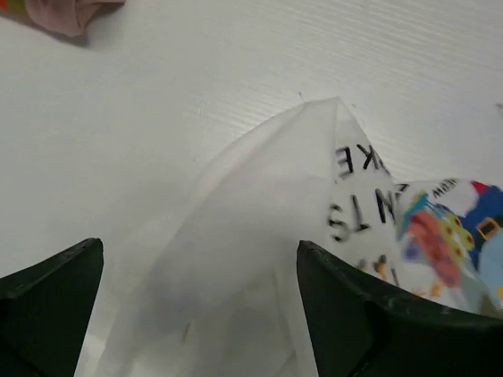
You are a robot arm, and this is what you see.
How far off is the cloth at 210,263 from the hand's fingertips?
10.8 centimeters.

